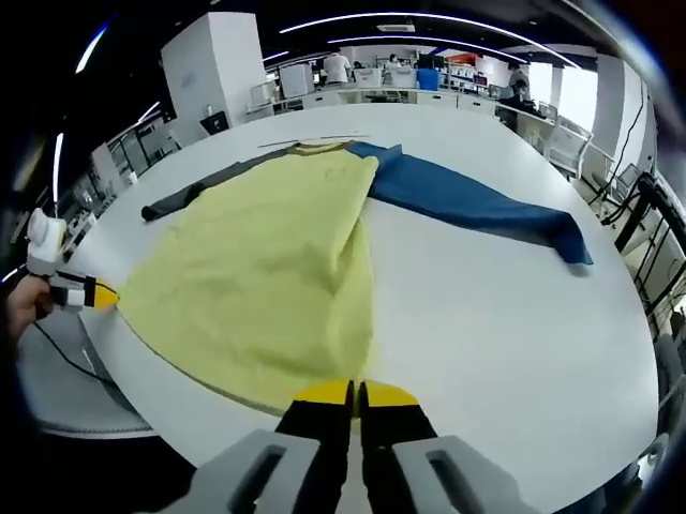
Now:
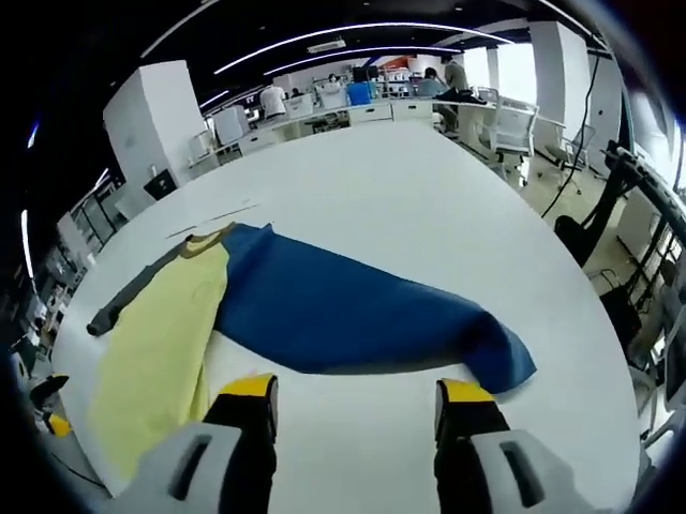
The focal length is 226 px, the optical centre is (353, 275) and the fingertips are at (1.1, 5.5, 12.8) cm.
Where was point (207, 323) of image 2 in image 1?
[363, 188]
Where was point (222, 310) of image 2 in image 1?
[374, 185]
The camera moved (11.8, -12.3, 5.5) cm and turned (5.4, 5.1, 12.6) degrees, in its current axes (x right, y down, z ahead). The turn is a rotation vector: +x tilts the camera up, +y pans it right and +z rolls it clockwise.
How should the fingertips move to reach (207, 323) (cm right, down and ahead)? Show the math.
In image 1: (363, 188)
Lens distortion: too large to triangulate
Depth by eye ≈ 19.1 cm
Right of the camera ≈ -14.8 cm
Down from the camera ≈ 4.9 cm
Offset = (right, down, depth) - fingertips = (-14.8, 4.9, 19.1) - (1.1, 5.5, 12.8) = (-15.9, -0.6, 6.3) cm
Between the fingers? no
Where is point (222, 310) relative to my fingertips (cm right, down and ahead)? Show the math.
In image 1: (374, 185)
Lens distortion: too large to triangulate
Depth by eye ≈ 20.9 cm
Right of the camera ≈ -13.8 cm
Down from the camera ≈ 3.7 cm
Offset = (right, down, depth) - fingertips = (-13.8, 3.7, 20.9) - (1.1, 5.5, 12.8) = (-14.9, -1.8, 8.1) cm
Between the fingers? no
